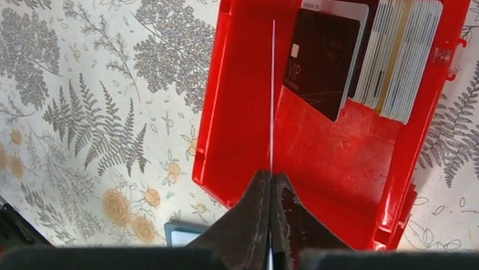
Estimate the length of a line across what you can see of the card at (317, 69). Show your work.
Real span ≈ 5.3 cm
Edges: (309, 103), (331, 15)
Span in the image = sqrt((331 - 309)^2 + (103 - 15)^2) = 91 px
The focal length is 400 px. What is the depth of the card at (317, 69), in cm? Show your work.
Distance = focal length * real span / span in the image = 400 * 5.3 / 91 = 23.3 cm
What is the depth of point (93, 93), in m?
0.387
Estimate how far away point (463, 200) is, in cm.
24.5
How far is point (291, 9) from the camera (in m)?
0.255
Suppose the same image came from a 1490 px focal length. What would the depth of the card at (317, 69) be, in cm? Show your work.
Distance = focal length * real span / span in the image = 1490 * 5.3 / 91 = 86.8 cm
